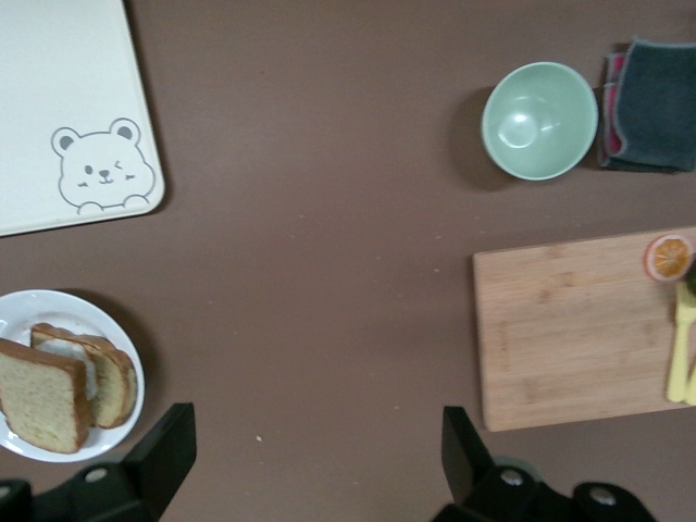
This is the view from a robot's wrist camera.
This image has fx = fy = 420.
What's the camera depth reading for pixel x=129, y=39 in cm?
The camera sees pixel x=129, y=39 at a depth of 46.7 cm.

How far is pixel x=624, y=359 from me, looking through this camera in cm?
The camera is separated from pixel x=624, y=359 by 53.1 cm.

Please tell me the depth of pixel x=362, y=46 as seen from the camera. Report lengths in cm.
Pixel x=362, y=46 lies at roughly 47.7 cm from the camera.

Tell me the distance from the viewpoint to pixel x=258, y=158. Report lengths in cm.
From the lens, pixel x=258, y=158 is about 49.7 cm away.

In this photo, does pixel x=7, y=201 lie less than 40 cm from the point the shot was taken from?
no

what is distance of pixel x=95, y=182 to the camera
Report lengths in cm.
The depth of pixel x=95, y=182 is 49.6 cm.

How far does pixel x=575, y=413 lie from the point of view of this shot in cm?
In camera coordinates, pixel x=575, y=413 has a depth of 54.4 cm.

